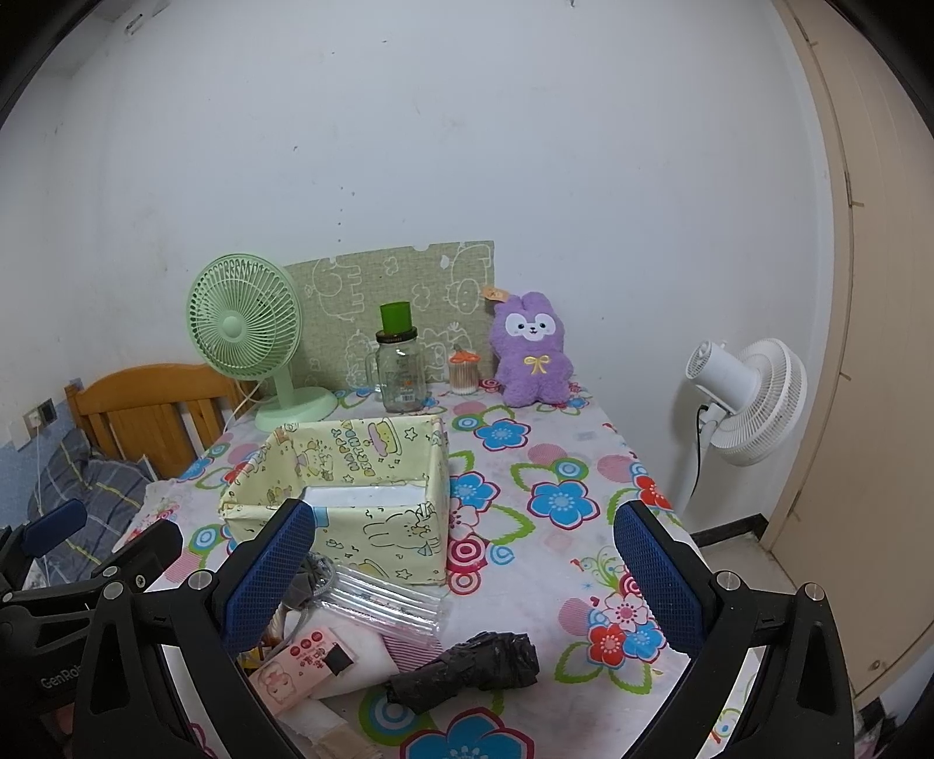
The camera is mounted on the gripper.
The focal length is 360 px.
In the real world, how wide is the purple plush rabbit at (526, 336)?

Around 11.9 centimeters across.

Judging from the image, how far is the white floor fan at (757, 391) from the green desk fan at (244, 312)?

About 93.7 centimeters apart.

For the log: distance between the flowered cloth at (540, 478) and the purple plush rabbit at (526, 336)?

About 27.7 centimeters, straight-line.

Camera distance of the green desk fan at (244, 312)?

Depth: 45.9 centimeters.

